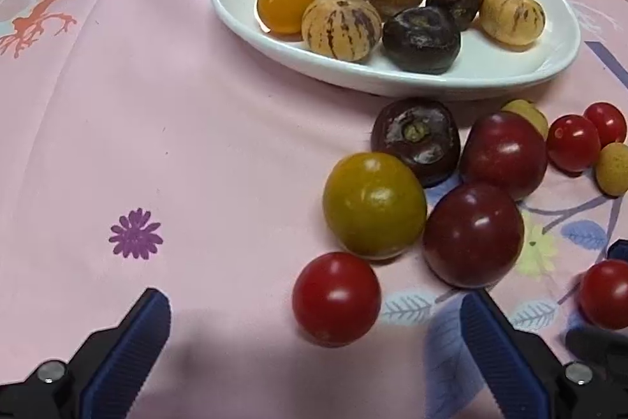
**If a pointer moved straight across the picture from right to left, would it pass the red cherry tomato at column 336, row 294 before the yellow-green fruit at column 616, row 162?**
no

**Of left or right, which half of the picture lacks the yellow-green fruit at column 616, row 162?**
left

